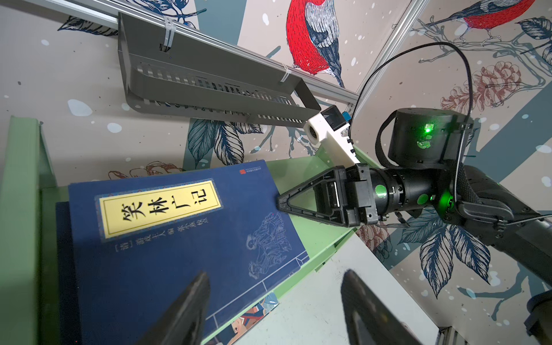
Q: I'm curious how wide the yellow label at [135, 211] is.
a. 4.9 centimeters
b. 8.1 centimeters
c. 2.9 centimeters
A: c
